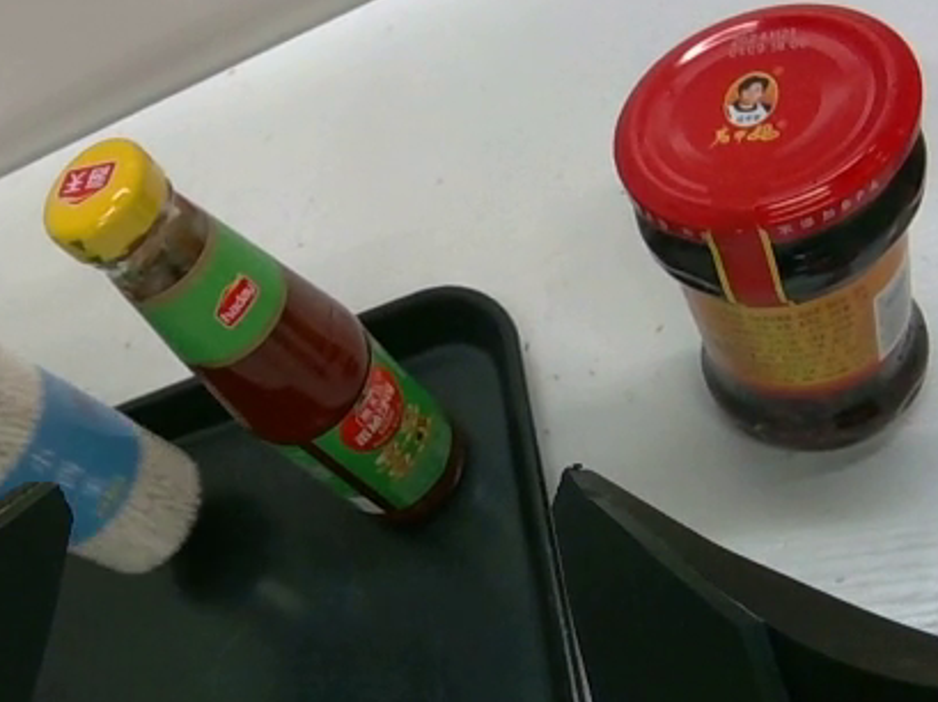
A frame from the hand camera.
Q: Operator check: the red-lidded jar near (x=771, y=147) left or right of TCP?
A. right
B. left
A: A
Q: How much more must the gripper move forward for its fingers to be level with the yellow cap?
A. 9.9 cm
B. 4.6 cm
A: A
Q: What is the fingertip distance to the yellow-capped bottle near (x=285, y=359)?
A. 3.0 cm
B. 12.6 cm
C. 6.1 cm
D. 26.1 cm
A: B
